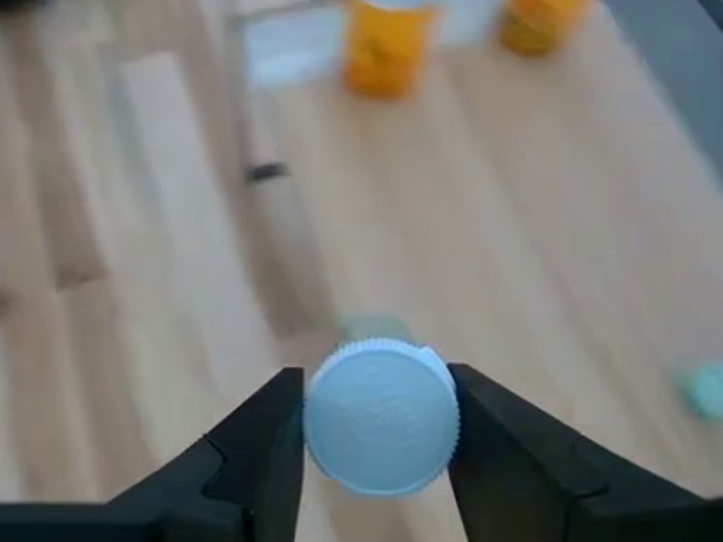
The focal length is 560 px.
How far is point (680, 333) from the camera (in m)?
0.239
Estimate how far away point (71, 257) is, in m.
0.399
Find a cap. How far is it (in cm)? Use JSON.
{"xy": [382, 414], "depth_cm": 9.1}
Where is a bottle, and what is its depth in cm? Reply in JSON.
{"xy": [385, 49], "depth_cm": 25.1}
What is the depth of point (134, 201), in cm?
41.6
